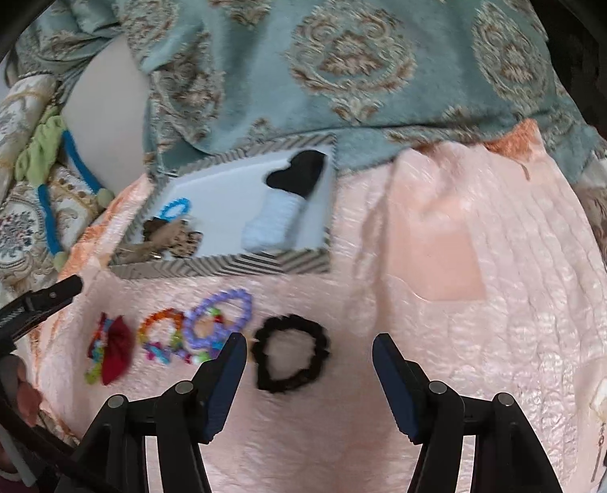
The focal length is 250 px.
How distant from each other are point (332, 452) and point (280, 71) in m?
0.49

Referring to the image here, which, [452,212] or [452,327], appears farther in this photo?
[452,212]

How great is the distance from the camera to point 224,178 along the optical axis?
0.40 m

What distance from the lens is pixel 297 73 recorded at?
0.34m

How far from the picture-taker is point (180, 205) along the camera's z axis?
0.38 m

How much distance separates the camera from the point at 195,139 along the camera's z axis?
0.44 meters

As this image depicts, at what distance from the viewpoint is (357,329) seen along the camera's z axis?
0.575 feet

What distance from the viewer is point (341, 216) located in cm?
27.2

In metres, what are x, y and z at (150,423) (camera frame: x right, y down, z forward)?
(-0.048, 0.053, 0.051)

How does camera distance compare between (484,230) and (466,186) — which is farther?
(466,186)

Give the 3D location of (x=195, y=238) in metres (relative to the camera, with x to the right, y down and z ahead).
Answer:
(-0.140, -0.013, 0.302)

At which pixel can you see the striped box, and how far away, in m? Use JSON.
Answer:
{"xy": [226, 267], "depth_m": 0.236}

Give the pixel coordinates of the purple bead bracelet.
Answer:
(218, 322)

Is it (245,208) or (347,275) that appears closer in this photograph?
(347,275)

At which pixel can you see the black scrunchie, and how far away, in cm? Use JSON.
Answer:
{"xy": [291, 358], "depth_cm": 17.5}

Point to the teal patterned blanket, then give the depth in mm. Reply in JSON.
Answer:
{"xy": [343, 70], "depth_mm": 325}

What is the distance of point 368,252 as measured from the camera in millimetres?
224

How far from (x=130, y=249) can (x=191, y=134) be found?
0.27 metres

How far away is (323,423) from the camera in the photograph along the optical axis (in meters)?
0.13

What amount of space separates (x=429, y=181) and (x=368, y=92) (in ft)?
0.60

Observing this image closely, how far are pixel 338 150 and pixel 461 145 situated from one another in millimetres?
184

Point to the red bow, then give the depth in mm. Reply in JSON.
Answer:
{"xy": [115, 348], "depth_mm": 195}
